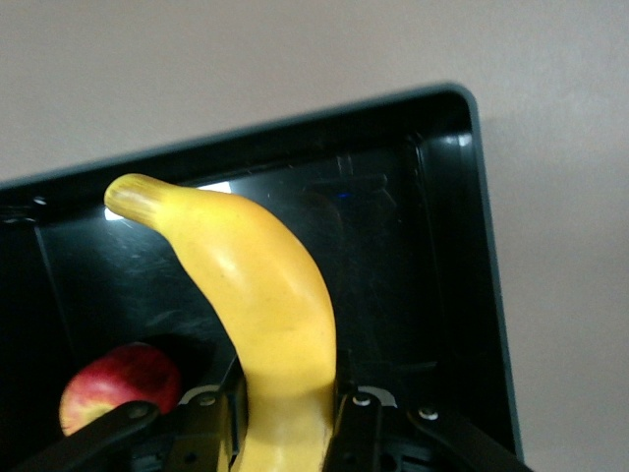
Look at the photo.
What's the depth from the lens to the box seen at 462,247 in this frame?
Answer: 23.4 centimetres
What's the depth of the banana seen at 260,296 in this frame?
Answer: 12.1 centimetres
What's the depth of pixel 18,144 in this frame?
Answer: 29.3 centimetres
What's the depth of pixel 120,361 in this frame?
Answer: 26.3 centimetres
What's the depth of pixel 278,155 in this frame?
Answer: 25.2 centimetres
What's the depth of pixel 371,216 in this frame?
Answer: 27.3 centimetres
